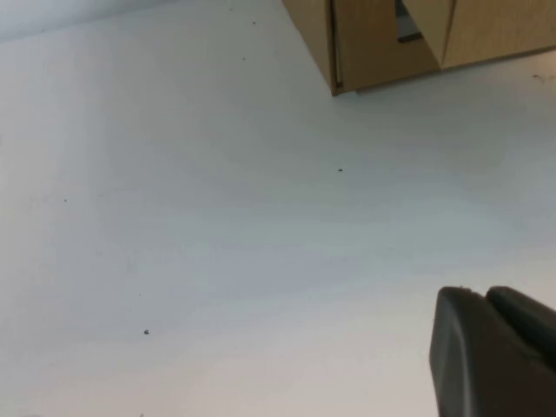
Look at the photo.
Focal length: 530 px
[request] How far into the scene is the spot at pixel (237, 181), counting from the camera? No need to be exact.
[reply] 15 inches
[request] nearer the camera? the spot at pixel (301, 102) or the spot at pixel (434, 12)
[reply] the spot at pixel (434, 12)
[request] From where this photo was taken, how far away is the spot at pixel (181, 293)? No need to be exact.
[reply] 12 inches
